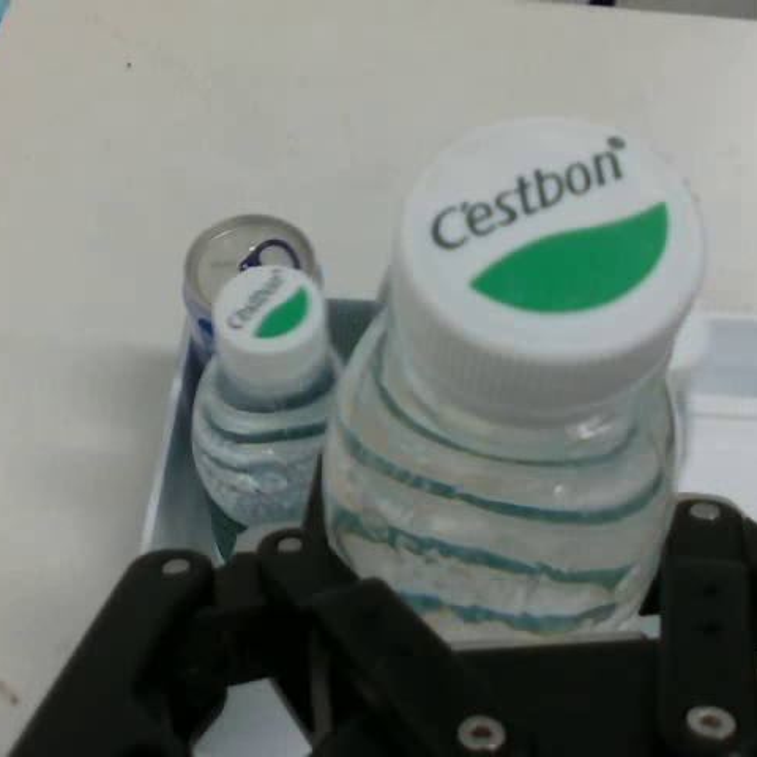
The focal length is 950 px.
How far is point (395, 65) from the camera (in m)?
0.623
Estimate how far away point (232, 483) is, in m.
0.304
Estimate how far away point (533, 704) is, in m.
0.109
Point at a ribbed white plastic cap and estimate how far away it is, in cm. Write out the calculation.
Position in the image: (272, 339)
Endpoints: (264, 268), (277, 391)
Size in the image = sqrt((277 - 264)^2 + (391 - 268)^2) = 124 px
True size ≈ 3.8 cm
Depth = focal length * true size / size in the image = 950 * 3.8 / 124 = 29.1 cm
